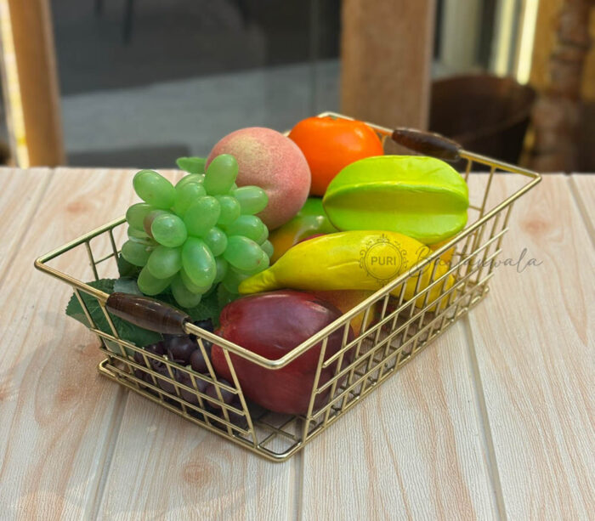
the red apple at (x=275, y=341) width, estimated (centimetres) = 9
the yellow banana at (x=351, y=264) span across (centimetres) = 4
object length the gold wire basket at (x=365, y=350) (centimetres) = 35
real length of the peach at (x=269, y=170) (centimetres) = 8
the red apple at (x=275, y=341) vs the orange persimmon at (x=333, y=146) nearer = red apple
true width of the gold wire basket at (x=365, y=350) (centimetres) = 22
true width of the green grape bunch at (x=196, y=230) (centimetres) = 11
